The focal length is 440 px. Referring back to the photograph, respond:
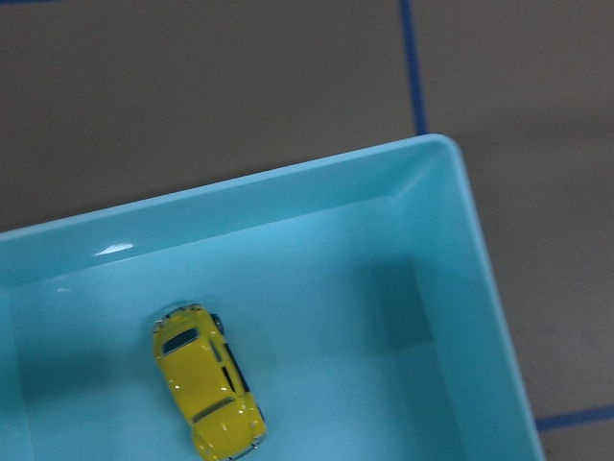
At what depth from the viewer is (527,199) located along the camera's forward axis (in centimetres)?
39.5

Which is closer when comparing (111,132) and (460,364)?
(460,364)

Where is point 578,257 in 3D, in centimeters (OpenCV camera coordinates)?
(24.0, 2.6, 38.9)

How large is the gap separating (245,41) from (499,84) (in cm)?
23.6

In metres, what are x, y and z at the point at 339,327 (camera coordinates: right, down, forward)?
(0.026, 0.080, 0.362)

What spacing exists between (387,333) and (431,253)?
7.7 cm

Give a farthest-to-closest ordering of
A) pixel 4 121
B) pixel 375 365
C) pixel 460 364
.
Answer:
pixel 4 121 → pixel 375 365 → pixel 460 364

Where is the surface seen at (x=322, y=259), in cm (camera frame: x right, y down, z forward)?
(1.3, 2.6, 36.9)

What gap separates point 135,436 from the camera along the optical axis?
33.9 cm

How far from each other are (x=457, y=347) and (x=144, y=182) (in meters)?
0.290

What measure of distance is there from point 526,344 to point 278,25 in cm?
35.9

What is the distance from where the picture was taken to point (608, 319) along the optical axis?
383mm

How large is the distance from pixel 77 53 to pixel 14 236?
0.725 ft

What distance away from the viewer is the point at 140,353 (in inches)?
13.73

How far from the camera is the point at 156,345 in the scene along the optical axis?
1.078ft

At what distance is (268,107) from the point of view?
39.8cm

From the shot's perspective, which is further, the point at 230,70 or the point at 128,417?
the point at 230,70

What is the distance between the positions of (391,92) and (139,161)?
0.234 m

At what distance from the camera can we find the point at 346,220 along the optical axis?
1.232ft

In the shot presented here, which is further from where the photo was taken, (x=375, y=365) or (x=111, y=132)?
(x=111, y=132)

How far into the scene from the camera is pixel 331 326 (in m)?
0.361

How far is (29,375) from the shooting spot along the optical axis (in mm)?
345

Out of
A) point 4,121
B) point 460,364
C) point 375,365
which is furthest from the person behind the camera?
point 4,121
